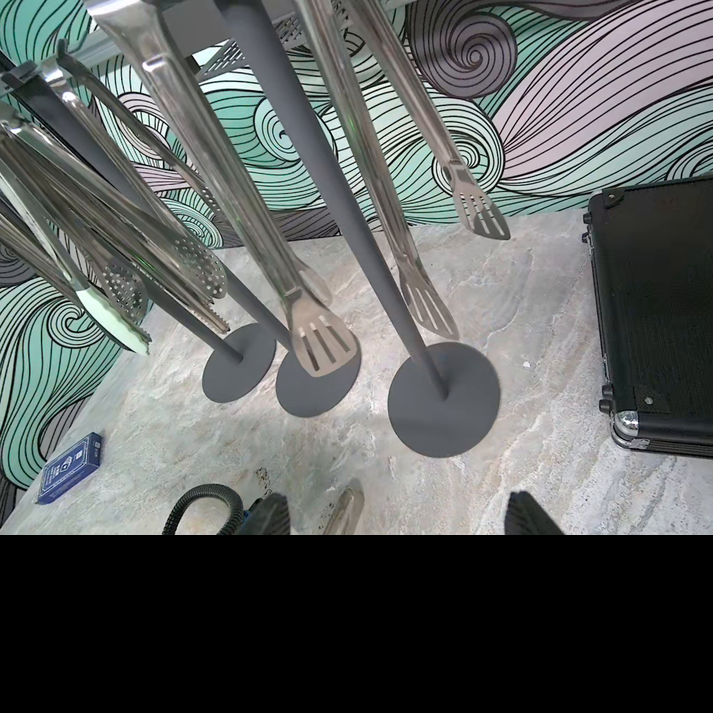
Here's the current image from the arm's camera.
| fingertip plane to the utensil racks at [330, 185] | 6.5 inches. |
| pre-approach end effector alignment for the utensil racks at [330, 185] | 1.5 inches left, then 2.1 inches up. |
